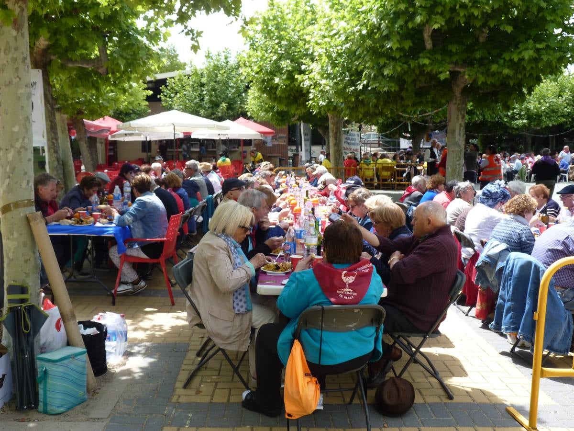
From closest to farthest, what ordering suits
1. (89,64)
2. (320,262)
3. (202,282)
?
1. (320,262)
2. (202,282)
3. (89,64)

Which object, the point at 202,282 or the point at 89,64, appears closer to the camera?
the point at 202,282

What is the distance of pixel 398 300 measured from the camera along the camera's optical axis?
3.95 metres

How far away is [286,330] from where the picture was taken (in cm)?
327

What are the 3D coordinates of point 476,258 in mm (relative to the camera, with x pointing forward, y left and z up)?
(5625, -2072, -468)

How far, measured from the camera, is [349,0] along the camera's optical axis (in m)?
11.8

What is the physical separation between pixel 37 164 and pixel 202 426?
11893 mm

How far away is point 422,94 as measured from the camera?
11.8 metres

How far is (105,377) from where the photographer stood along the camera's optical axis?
13.5 feet

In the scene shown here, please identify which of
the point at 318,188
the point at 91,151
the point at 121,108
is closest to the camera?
the point at 318,188

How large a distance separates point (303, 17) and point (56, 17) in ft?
43.2

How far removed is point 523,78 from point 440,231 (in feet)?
24.7

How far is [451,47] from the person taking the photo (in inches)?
399

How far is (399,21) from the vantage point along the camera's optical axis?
32.1ft

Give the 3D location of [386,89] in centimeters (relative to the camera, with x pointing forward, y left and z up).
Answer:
(1078, -209, 264)

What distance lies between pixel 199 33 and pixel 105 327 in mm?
3319

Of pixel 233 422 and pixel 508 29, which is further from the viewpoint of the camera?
pixel 508 29

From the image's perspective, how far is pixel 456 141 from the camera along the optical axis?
1162 cm

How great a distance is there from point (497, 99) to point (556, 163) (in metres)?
3.03

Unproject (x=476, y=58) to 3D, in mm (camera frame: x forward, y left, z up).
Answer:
(10164, -3744, 3102)

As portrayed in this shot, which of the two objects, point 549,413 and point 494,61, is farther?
point 494,61

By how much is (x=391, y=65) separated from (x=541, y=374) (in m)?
8.17

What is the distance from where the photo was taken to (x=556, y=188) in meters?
22.0
